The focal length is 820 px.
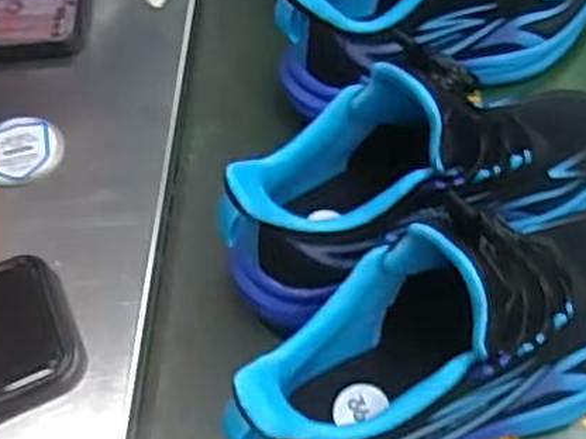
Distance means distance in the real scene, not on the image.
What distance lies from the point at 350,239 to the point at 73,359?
0.514ft

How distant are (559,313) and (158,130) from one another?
0.278 m

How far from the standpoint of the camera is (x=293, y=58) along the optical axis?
0.497 m

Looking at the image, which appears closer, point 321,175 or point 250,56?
point 321,175

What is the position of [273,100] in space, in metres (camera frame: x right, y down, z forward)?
(-0.012, -0.081, 0.555)

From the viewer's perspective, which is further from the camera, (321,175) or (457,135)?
(321,175)

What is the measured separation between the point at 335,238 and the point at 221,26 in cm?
25.7

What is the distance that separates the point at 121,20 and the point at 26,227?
0.210 meters

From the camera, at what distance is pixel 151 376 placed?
1.497 ft

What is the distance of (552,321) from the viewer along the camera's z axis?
36.6cm

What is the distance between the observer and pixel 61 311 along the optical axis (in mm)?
447

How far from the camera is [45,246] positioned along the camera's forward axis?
0.471 metres

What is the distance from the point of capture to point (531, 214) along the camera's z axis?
44.3cm

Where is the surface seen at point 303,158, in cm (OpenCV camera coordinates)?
(0.6, -3.2, 42.9)

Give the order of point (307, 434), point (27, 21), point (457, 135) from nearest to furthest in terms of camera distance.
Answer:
1. point (307, 434)
2. point (457, 135)
3. point (27, 21)

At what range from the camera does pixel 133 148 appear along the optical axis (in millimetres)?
514

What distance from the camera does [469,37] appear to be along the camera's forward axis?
0.498m

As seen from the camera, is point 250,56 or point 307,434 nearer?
point 307,434

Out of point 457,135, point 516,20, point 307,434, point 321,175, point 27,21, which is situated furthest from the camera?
point 27,21

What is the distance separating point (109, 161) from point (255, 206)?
163 millimetres

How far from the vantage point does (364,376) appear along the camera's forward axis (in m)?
0.399

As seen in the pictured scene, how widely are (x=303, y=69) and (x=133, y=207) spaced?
13.0cm

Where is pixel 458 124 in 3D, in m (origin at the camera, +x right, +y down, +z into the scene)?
(0.079, -0.045, 0.382)
